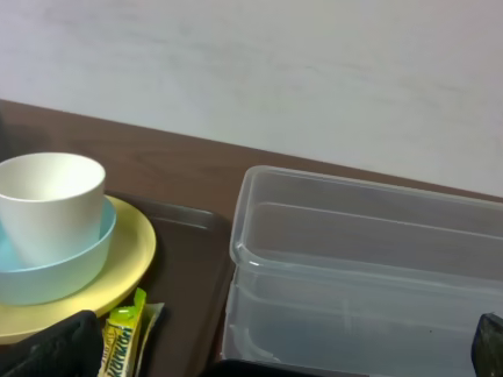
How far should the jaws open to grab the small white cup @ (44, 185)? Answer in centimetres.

7.3

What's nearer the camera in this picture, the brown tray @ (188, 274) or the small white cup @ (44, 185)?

small white cup

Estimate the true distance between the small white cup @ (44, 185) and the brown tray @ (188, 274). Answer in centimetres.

13.8

